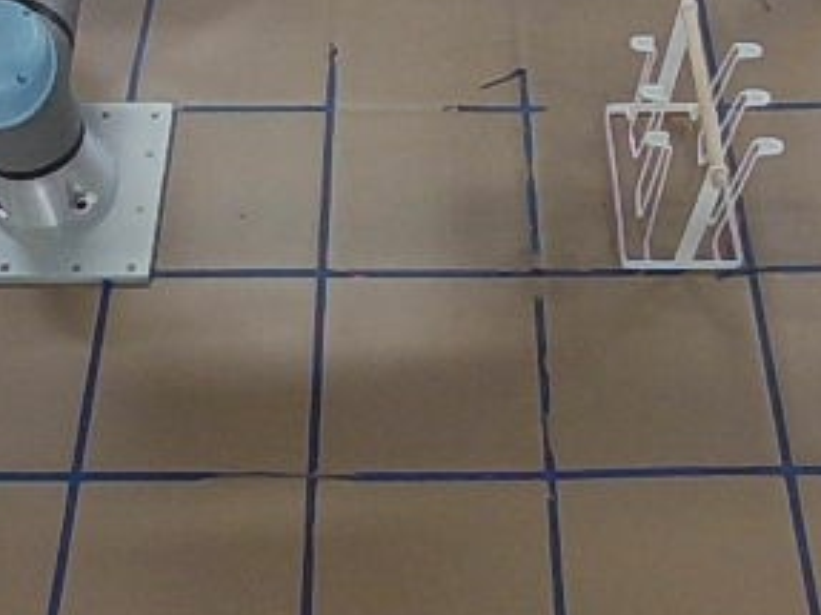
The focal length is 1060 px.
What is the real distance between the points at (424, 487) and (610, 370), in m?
0.236
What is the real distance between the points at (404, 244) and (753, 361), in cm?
40.1
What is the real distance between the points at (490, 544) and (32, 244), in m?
0.609
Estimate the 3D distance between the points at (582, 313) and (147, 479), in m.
0.489
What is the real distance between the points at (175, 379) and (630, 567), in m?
0.505
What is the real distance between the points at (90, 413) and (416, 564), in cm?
37.5
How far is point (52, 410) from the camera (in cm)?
109.7
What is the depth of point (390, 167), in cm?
125.6
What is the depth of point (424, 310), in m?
1.157
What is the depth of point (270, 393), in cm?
110.8
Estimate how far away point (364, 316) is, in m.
1.151
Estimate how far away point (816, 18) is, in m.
1.362
